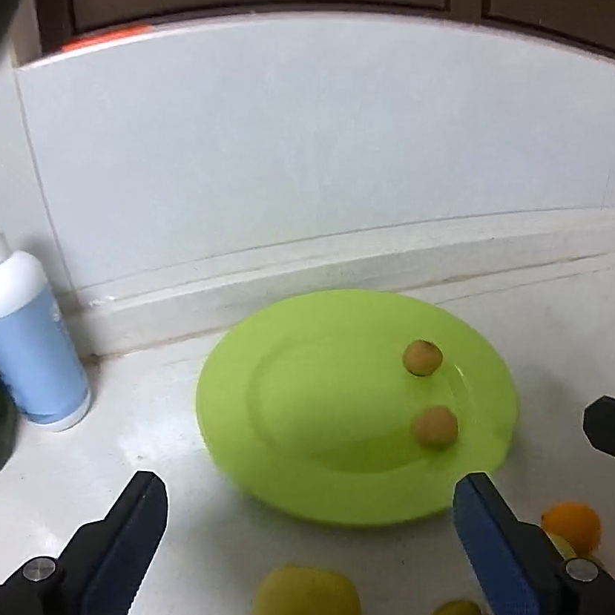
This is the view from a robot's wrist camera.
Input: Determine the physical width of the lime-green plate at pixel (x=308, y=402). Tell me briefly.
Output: About 214 mm across.
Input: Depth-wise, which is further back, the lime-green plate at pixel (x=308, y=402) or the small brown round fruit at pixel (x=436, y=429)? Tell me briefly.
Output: The lime-green plate is the farther one.
